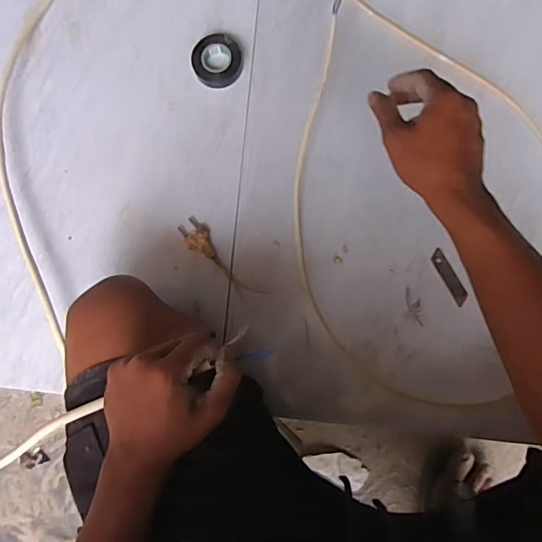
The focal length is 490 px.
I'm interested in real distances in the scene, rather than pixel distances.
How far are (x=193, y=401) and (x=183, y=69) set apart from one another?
453 mm

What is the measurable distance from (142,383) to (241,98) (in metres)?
0.416

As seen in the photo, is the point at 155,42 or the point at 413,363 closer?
the point at 413,363

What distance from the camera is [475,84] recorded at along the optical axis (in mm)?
611

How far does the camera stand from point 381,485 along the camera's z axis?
721 millimetres

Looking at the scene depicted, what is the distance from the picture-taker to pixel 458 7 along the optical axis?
2.074 feet

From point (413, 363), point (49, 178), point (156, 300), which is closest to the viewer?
point (156, 300)

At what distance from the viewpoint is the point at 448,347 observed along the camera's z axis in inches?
22.75

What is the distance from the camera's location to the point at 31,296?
63.3 centimetres

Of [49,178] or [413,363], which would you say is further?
[49,178]

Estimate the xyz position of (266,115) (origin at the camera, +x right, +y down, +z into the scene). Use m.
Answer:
(-0.006, -0.203, 0.634)

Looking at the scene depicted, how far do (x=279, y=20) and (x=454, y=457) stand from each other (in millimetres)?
648

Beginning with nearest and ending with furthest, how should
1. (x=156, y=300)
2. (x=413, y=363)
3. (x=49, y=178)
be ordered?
1. (x=156, y=300)
2. (x=413, y=363)
3. (x=49, y=178)

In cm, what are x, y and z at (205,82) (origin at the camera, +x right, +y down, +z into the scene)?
(-8.7, -24.9, 64.3)

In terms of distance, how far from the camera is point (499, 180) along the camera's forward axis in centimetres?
61.6

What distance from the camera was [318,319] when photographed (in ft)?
1.977

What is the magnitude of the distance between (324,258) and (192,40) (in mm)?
342

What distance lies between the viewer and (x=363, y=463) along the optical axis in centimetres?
72.4

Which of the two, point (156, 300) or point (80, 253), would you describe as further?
point (80, 253)

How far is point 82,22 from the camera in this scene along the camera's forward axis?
66.5 cm

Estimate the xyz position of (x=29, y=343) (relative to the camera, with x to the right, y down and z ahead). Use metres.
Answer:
(-0.312, 0.094, 0.628)

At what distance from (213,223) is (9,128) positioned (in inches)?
11.98

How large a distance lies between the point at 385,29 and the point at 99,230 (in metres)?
0.453
